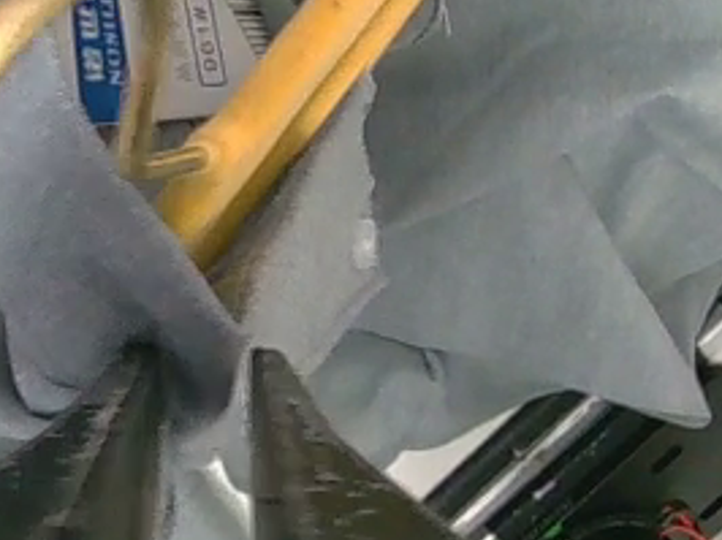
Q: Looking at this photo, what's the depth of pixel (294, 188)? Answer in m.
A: 0.162 metres
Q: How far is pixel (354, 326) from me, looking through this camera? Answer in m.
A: 0.385 metres
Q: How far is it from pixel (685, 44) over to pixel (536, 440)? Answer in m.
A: 0.191 metres
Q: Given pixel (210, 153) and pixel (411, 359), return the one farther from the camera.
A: pixel (411, 359)
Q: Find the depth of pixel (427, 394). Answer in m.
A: 0.395 metres
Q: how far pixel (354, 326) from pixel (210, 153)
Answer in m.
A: 0.246 metres
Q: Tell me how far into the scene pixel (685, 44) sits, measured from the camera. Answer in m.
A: 0.315 metres
